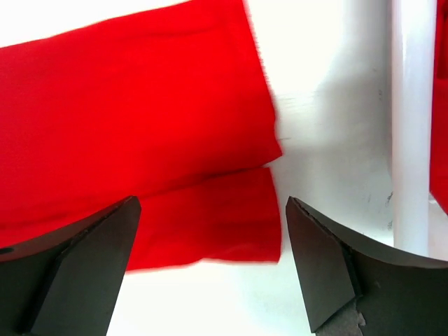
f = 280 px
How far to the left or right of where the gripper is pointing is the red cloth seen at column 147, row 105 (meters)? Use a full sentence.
With respect to the gripper tips, the lateral displacement of the red cloth seen at column 147, row 105 is 0.054m to the left.
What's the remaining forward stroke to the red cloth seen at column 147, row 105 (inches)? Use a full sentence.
Measured along the approach axis, the fingertips are short of the red cloth seen at column 147, row 105 by 3.7in.
